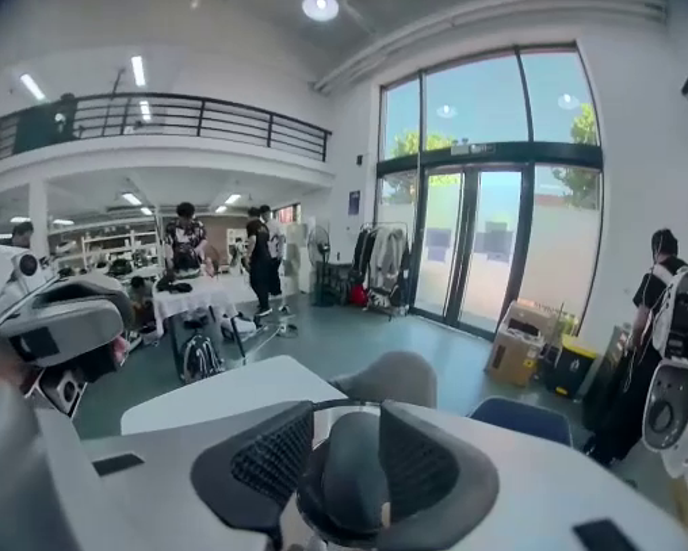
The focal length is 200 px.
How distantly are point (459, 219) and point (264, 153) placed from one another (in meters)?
4.292

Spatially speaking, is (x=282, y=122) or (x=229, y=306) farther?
(x=282, y=122)

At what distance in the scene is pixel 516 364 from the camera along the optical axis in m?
1.880

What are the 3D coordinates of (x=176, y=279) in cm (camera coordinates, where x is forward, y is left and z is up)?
(225.7, 218.6, 0.5)

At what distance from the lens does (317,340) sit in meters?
2.929

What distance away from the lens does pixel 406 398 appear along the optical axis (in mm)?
770

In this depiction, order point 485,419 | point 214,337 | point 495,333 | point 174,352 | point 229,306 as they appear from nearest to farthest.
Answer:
point 485,419
point 174,352
point 229,306
point 214,337
point 495,333

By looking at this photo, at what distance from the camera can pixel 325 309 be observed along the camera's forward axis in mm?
4278

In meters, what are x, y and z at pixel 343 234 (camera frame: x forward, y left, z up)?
(5.238, 0.017, 1.043)

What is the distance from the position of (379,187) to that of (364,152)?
0.897 m

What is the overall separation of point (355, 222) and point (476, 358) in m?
3.796

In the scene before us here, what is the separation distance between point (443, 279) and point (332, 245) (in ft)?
9.943

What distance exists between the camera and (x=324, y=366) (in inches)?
91.03

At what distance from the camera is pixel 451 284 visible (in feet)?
11.823

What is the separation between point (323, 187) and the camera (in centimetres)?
557.7

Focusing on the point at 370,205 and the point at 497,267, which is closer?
the point at 497,267

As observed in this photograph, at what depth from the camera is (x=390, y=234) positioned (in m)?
3.836

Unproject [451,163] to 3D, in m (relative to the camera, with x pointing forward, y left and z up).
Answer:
(3.300, -1.926, 2.088)

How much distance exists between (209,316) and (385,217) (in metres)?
4.137

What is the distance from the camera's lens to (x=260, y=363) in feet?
2.701

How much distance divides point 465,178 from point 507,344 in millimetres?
2874

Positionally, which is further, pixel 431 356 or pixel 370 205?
pixel 370 205

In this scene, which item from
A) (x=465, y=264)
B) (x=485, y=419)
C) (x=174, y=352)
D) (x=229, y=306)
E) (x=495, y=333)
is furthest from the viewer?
(x=465, y=264)
